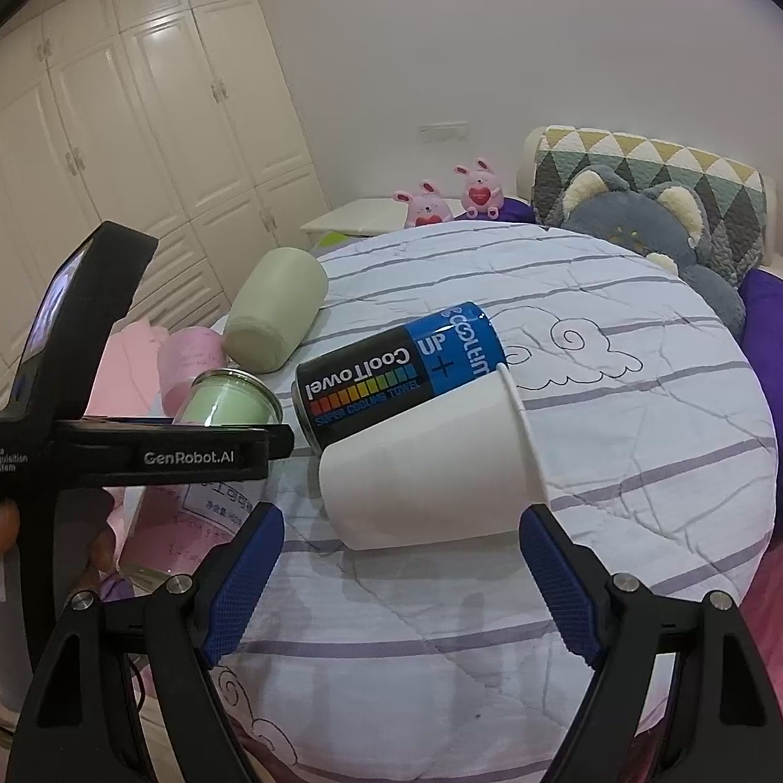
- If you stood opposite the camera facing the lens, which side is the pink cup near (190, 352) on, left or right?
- right
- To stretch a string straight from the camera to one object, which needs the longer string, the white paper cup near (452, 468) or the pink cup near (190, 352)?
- the pink cup
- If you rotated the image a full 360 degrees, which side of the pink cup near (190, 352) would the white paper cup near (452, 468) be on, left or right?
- right
